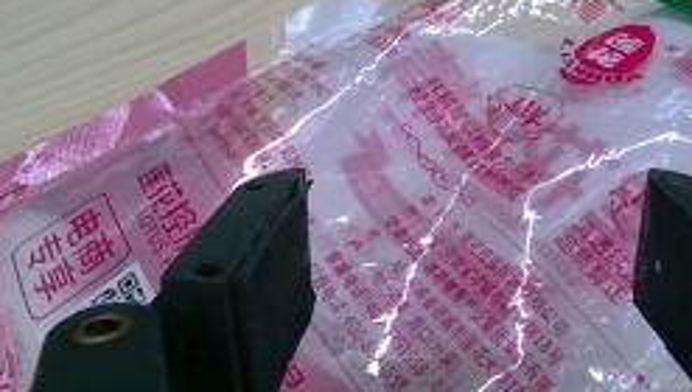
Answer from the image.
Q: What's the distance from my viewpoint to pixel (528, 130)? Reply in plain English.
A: About 0.148 m from the camera.
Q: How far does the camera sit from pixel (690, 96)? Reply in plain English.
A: Roughly 0.141 m from the viewpoint.
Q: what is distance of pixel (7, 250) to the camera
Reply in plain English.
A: It's 0.155 m away.
